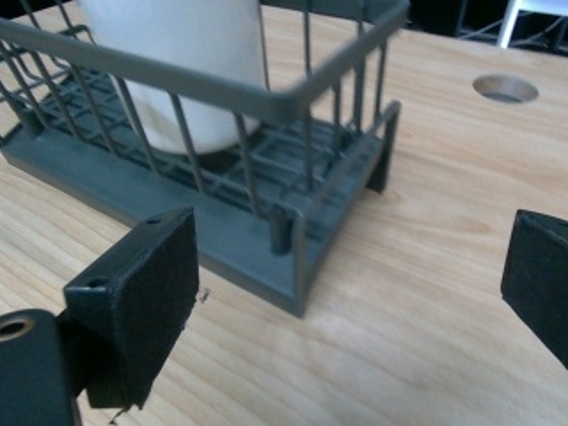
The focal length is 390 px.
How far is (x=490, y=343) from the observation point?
5.96 inches

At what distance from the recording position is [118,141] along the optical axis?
0.230 m

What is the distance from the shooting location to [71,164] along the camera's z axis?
23.3 centimetres

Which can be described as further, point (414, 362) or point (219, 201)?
point (219, 201)

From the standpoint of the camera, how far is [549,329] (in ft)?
0.250

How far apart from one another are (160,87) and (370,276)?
11.9cm

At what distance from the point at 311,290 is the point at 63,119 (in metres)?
0.196

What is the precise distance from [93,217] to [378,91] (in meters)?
0.169

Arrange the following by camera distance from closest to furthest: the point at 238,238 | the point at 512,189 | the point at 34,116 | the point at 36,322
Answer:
1. the point at 36,322
2. the point at 238,238
3. the point at 512,189
4. the point at 34,116

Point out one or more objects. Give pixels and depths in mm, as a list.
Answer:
- cup [185, 54]: 144 mm

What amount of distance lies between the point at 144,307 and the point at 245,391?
9.3cm

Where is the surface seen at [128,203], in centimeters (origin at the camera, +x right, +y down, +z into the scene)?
(-8.0, -0.5, 20.6)

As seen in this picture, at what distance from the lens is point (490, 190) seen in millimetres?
215

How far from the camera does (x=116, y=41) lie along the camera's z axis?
0.145 metres

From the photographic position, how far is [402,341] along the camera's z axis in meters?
0.156

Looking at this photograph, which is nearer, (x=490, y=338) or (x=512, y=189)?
(x=490, y=338)

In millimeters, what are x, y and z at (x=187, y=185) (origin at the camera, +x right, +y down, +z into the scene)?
(-50, -14, 204)

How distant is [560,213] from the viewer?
0.198m
